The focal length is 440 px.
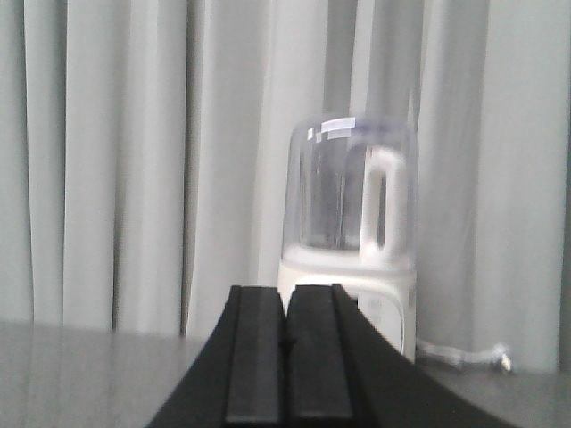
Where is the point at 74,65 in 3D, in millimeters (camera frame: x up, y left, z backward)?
(240, 374, -793)

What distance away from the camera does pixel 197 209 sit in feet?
2.58

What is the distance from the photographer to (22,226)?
2.727 ft

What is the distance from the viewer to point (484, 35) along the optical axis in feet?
2.47

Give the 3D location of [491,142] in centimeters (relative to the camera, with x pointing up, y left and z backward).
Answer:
(9.7, -34.6, -74.6)

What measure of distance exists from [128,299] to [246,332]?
805 mm

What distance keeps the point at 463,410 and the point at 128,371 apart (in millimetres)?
685

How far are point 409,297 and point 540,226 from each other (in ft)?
0.97

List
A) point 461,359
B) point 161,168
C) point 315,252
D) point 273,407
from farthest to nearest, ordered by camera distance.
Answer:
point 161,168, point 461,359, point 315,252, point 273,407

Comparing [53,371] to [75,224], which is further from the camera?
[75,224]

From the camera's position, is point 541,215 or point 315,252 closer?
point 315,252

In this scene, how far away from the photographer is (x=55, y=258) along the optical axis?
32.48 inches

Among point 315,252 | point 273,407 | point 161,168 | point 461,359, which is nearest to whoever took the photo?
point 273,407

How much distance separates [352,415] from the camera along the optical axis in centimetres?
6.9

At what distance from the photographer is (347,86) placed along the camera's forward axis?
787 millimetres

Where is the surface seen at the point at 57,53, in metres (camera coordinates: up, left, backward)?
(0.269, 0.418, -0.819)

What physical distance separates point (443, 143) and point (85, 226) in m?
0.65

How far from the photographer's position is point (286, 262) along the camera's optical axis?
2.057 ft

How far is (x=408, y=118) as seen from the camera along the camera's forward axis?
78.9cm

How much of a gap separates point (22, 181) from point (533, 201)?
902 mm

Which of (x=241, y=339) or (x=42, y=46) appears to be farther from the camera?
(x=42, y=46)

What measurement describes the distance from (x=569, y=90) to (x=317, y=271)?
51.2cm

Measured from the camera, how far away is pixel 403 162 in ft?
2.01
